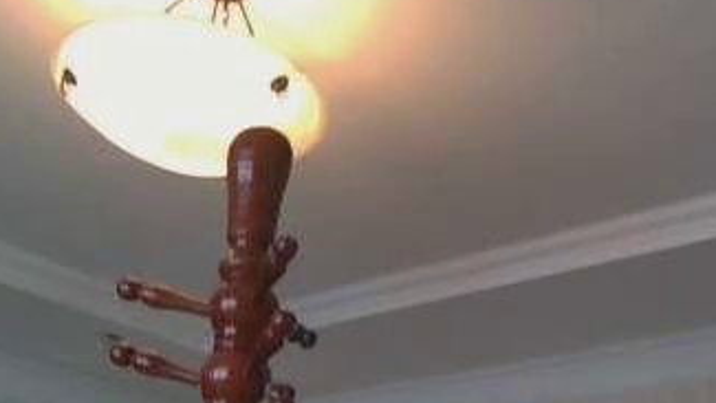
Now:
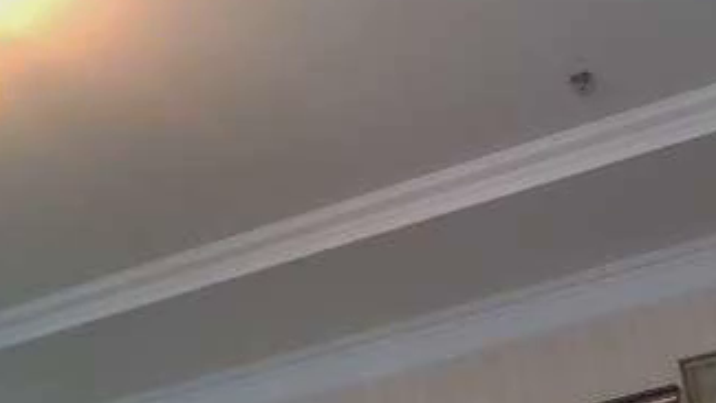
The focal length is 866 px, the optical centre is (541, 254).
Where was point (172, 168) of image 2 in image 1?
[456, 183]
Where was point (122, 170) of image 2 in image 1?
[412, 183]
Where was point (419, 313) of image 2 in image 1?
[670, 332]
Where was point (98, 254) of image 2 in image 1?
[383, 255]
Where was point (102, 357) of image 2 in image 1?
[377, 346]
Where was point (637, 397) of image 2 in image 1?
out of view
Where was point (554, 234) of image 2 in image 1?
out of view
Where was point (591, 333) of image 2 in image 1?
out of view
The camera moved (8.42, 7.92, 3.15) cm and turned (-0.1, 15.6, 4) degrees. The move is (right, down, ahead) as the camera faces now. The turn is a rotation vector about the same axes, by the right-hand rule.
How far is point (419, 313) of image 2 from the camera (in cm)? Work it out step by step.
Same point in image 1: (670, 332)
Lens distortion: small
Corrected for the turn = (670, 332) rotated by (0.1, -15.6, -4) degrees = (438, 329)
Disparity in x = 438 − 419 = 19 px
Pixels from centre = 438 − 541 = -103 px
Depth = (focal length × move right − pixels from centre × move ahead) ÷ disparity = (866 × 8.42 − (-103) × 3.15) ÷ 19 = (7291.72 − (-324.45)) ÷ 19 = 7616.17 ÷ 19 = 400.9 cm
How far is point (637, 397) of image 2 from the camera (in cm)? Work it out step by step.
Same point in image 1: out of view, so can't triangulate
Depth ≈ 368.7 cm
